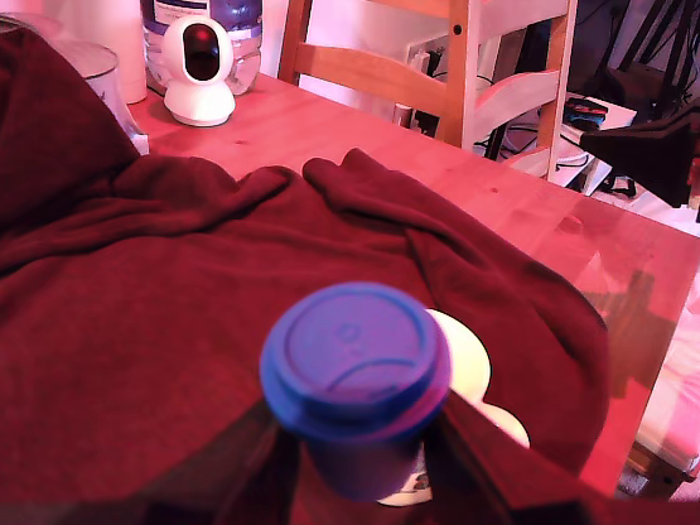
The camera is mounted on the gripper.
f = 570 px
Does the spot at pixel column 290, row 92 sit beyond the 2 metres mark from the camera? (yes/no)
no
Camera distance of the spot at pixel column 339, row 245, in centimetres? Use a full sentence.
From where the picture was taken, the spot at pixel column 339, row 245 is about 49.0 centimetres away.
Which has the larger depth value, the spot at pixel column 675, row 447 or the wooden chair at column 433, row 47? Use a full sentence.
Ranking the spot at pixel column 675, row 447 and the wooden chair at column 433, row 47 by depth, the farther comes out as the wooden chair at column 433, row 47.
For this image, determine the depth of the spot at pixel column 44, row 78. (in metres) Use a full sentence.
From the lens, the spot at pixel column 44, row 78 is about 0.422 metres away.
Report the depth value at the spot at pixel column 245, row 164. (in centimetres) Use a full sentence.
Along the camera's viewing axis, the spot at pixel column 245, row 164 is 61.7 centimetres out.
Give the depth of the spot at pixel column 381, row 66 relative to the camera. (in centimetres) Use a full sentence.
The spot at pixel column 381, row 66 sits 87.3 centimetres from the camera.
